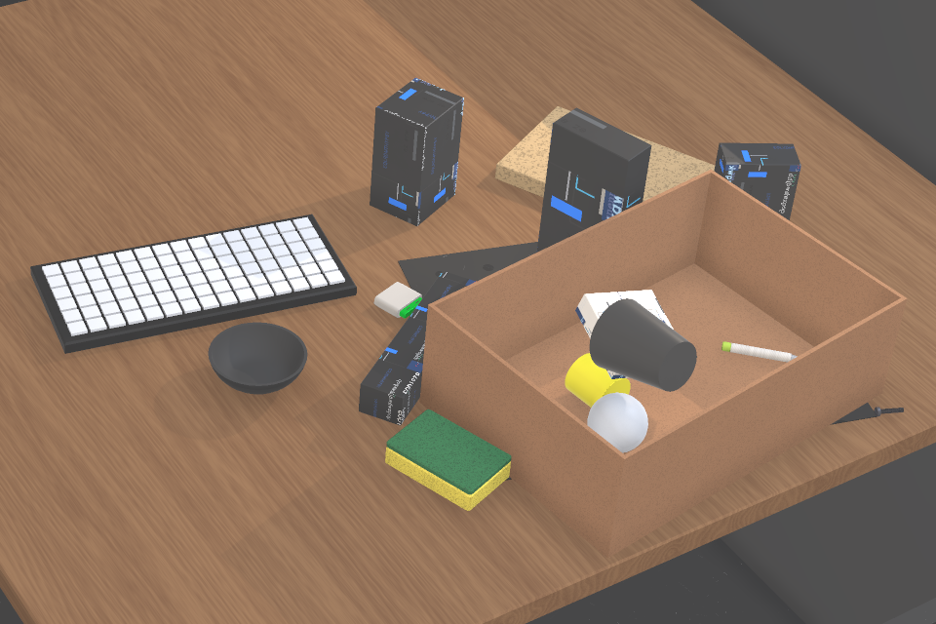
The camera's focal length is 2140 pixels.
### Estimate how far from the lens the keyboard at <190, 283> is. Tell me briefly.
7.0 ft from the camera.

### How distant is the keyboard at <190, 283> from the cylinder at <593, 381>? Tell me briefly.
Roughly 1.4 ft in a straight line.

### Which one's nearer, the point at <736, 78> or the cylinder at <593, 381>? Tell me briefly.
Going with the cylinder at <593, 381>.

